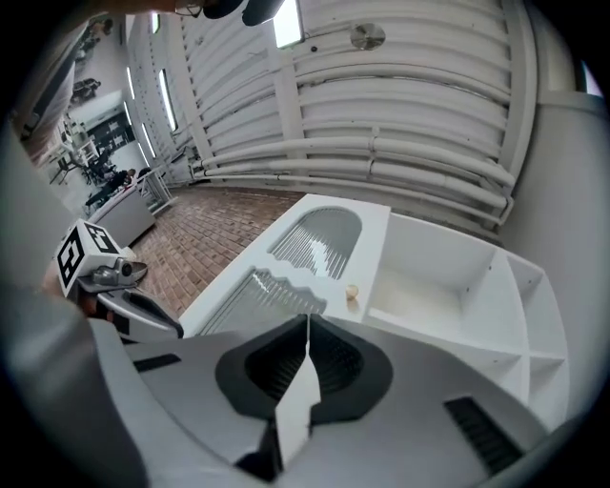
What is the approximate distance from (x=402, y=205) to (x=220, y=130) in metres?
2.667

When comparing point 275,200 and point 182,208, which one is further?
point 182,208

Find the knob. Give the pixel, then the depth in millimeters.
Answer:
(351, 293), 215 millimeters

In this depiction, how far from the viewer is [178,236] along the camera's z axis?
3.533 ft

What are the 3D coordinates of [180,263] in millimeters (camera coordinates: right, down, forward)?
(-904, 138, 814)

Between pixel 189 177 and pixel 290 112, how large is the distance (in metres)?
2.642

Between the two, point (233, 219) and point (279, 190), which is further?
point (279, 190)

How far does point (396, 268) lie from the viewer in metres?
0.495

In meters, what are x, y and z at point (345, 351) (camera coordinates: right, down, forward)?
(0.019, 0.055, 0.062)

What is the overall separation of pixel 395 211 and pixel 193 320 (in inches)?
48.07

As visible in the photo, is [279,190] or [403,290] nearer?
[403,290]

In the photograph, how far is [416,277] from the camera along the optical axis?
0.468 metres

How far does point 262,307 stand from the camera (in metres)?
0.240

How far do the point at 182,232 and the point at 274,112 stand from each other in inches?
61.85

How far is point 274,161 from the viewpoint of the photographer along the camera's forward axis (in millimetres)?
1241

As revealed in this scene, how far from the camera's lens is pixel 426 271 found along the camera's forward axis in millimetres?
433

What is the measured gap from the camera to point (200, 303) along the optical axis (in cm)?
24.2

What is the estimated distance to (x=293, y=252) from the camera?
326 millimetres
